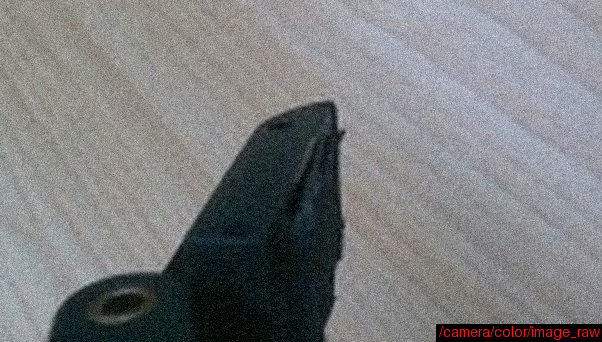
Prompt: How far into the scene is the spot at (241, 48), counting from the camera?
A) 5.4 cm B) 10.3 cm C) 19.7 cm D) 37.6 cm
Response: C) 19.7 cm

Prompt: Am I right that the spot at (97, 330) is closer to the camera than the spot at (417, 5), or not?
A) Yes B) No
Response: A) Yes

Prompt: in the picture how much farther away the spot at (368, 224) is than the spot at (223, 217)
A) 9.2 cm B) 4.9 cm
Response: A) 9.2 cm

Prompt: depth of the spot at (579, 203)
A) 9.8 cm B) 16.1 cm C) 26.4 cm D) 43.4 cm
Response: B) 16.1 cm

